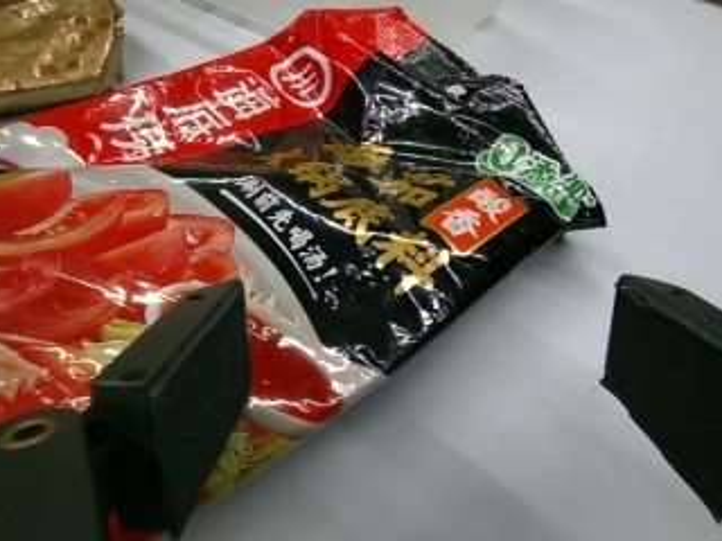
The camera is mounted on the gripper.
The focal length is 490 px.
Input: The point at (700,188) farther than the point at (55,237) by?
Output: 8.5 cm
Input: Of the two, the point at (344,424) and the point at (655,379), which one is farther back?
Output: The point at (344,424)
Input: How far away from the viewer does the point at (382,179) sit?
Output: 15.5 cm
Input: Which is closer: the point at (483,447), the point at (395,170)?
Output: The point at (483,447)
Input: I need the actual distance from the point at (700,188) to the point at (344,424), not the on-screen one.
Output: 18.9 cm
